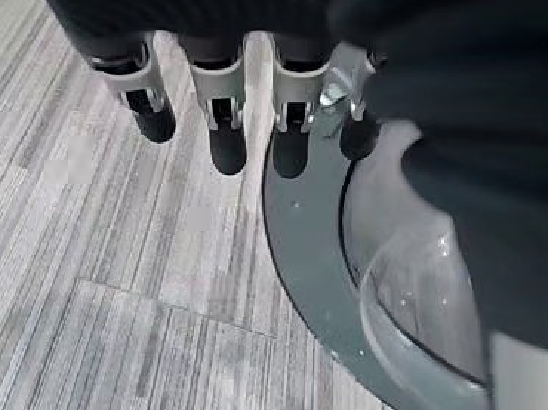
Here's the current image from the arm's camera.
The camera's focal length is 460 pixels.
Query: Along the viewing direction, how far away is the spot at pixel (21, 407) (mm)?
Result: 449 mm.
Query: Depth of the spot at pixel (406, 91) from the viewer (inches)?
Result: 2.6 in.
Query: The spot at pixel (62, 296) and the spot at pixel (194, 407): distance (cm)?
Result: 20.4 cm.
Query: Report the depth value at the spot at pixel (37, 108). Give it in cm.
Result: 64.2 cm.
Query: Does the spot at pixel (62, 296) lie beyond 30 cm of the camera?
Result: Yes.
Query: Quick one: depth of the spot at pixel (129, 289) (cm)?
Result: 57.5 cm.
